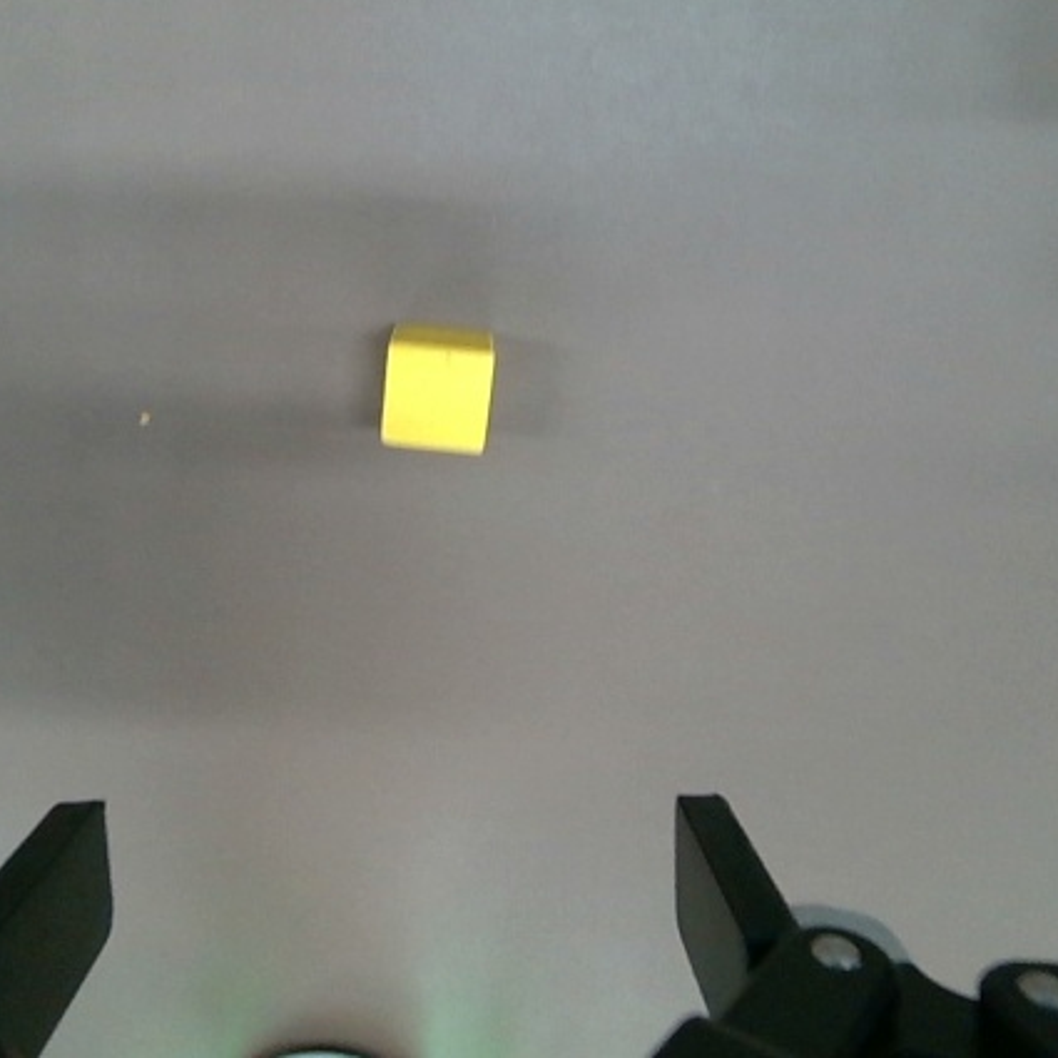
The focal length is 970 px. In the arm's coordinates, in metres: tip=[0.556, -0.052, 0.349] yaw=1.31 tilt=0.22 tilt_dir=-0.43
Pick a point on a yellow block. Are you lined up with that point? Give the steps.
Yellow block: at (434, 392)
Going straight down, the gripper lands at: (449, 382)
Error right in the picture ≈ -0.007 m
Error up in the picture ≈ -0.004 m
Picture right, in the arm's axes = (cos(yaw), sin(yaw)) = (cos(1.31), sin(1.31)) = (0.258, 0.966)
Picture up, in the arm's axes = (-sin(yaw), cos(yaw)) = (-0.966, 0.258)
Move = error right · picture right + error up · picture up = -0.007 · (0.258, 0.966) + (-0.004) · (-0.966, 0.258) = (0.002, -0.008) m
Goal = tip + move = (0.556, -0.052) + (0.002, -0.008) = (0.558, -0.060) m
Distance to move = √(0.002² + (-0.008)²) = 0.008 m
Lined up (within 0.02 m)? 0.008 < 0.02, so yes
